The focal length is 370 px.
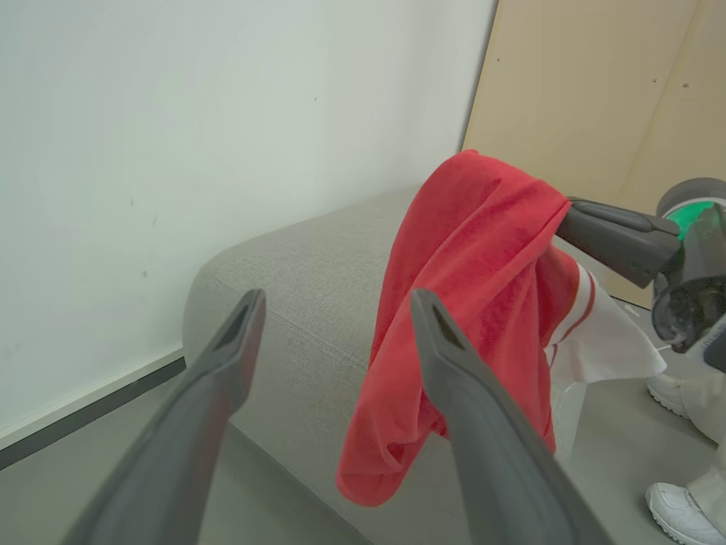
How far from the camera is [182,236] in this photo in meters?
0.660

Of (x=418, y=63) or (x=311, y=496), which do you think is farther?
(x=418, y=63)

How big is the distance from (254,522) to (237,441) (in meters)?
0.132

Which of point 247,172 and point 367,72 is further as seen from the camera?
point 367,72

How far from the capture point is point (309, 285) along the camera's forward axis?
1.603ft

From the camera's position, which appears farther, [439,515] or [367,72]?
[367,72]

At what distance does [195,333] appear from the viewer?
0.513 meters

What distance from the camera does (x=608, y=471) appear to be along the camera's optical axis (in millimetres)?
759

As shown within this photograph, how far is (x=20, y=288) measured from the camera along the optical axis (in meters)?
0.462

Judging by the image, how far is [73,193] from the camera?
0.481 metres

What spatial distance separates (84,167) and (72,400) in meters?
0.402

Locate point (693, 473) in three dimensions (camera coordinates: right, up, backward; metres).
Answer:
(0.717, -0.433, -0.777)

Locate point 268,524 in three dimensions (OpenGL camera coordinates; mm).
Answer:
(-140, -380, -518)

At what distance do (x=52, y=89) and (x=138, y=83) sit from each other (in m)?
0.111

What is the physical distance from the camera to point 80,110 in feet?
1.484

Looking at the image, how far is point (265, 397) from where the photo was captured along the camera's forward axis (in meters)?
0.459

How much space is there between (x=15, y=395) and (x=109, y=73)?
50.1cm
